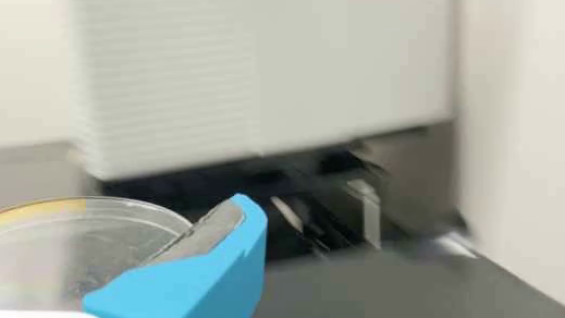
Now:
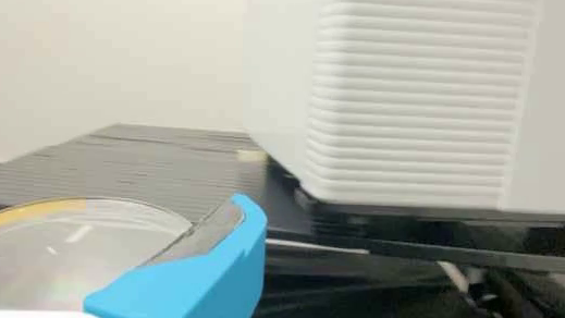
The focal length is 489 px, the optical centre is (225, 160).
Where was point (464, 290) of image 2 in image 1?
[298, 228]
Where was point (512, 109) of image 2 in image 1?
[233, 66]
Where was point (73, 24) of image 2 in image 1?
out of view
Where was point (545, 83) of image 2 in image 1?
[254, 39]
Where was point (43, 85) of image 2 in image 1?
out of view
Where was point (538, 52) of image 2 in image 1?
[241, 14]
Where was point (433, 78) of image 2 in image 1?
[161, 52]
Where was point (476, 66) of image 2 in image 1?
[194, 35]
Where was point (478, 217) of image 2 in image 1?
[238, 164]
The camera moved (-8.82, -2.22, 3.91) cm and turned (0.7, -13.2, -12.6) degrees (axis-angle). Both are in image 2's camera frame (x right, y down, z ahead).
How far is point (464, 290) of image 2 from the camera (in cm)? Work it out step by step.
In image 1: (298, 228)
Lens distortion: small
Corrected for the turn = (298, 228) rotated by (-0.7, 13.2, 12.6) degrees = (400, 266)
Parallax in x = 400 − 464 = -64 px
Pixels from centre = 400 − 225 = 175 px
Depth = (focal length × move right − pixels from centre × move ahead) / parallax = (489 × (-8.82) − 175 × 3.91) / (-64) = (-4312.98 − 684.25) / (-64) = -4997.23 / (-64) = 78.1 cm
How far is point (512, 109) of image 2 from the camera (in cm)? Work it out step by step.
In image 1: (233, 66)
Lens distortion: small
Corrected for the turn = (233, 66) rotated by (-0.7, 13.2, 12.6) degrees = (368, 86)
Parallax in x = 368 − 512 = -144 px
Pixels from centre = 368 − 225 = 143 px
Depth = (focal length × move right − pixels from centre × move ahead) / parallax = (489 × (-8.82) − 143 × 3.91) / (-144) = (-4312.98 − 559.13) / (-144) = -4872.11 / (-144) = 33.8 cm
